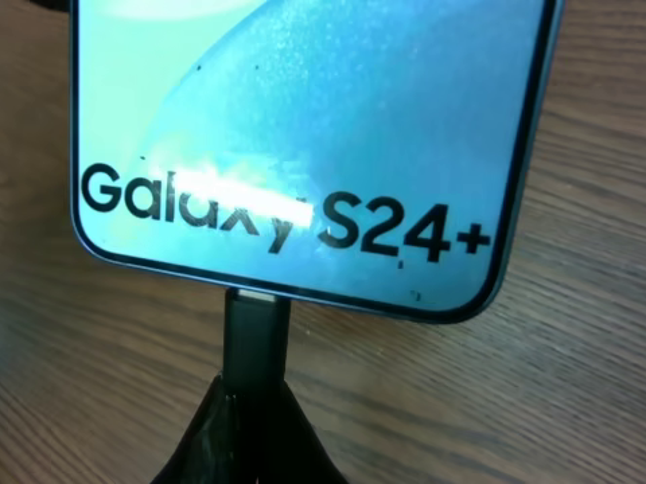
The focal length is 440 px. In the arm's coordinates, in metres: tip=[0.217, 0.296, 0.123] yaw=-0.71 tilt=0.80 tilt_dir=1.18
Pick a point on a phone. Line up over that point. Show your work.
Phone: at (303, 129)
Where the gripper would land: (347, 392)
Gap right in the picture ≈ 0.019 m, after correcting for the viewing angle (in raw pixels, the point is left of the landing spot)
Gap up in the picture ≈ 0.040 m
Picture right, in the arm's axes = (cos(yaw), sin(yaw)) = (cos(-0.71), sin(-0.71)) = (0.758, -0.652)
Picture up, in the arm's axes = (-sin(yaw), cos(yaw)) = (0.652, 0.758)
Move = gap right * picture right + gap up * picture up = 0.019 * (0.758, -0.652) + 0.040 * (0.652, 0.758) = (0.040, 0.018) m
New position = tip + move = (0.217, 0.296) + (0.040, 0.018) = (0.257, 0.314) m
Length of the move = sqrt(0.040^2 + 0.018^2) = 0.044 m
Already lined up (within 0.02 m)? 0.044 >= 0.02, so no
